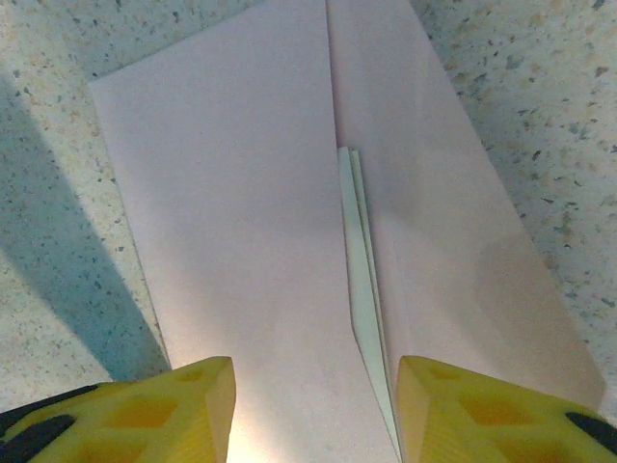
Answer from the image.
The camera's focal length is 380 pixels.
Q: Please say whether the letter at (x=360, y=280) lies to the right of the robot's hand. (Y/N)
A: Y
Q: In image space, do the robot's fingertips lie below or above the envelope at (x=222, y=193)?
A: below
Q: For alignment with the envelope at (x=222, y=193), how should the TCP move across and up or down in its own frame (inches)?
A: left 1.4, then up 0.9
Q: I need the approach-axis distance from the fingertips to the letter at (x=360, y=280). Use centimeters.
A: 4.0
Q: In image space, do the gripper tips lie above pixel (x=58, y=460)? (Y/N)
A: Y
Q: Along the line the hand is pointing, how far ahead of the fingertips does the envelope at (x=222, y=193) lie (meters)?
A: 0.067
